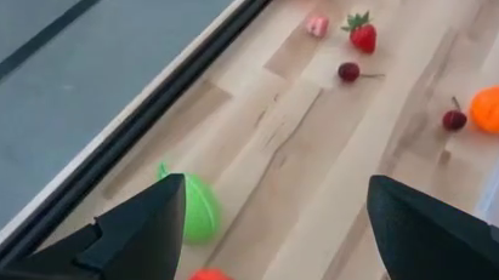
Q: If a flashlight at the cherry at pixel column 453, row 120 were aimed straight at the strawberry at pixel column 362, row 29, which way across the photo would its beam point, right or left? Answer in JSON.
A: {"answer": "left"}
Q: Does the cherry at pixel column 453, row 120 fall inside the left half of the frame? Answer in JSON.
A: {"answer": "no"}
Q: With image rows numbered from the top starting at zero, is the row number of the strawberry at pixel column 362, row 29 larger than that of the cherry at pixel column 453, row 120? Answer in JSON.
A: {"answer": "no"}
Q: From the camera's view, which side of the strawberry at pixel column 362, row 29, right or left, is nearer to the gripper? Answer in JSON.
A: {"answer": "left"}
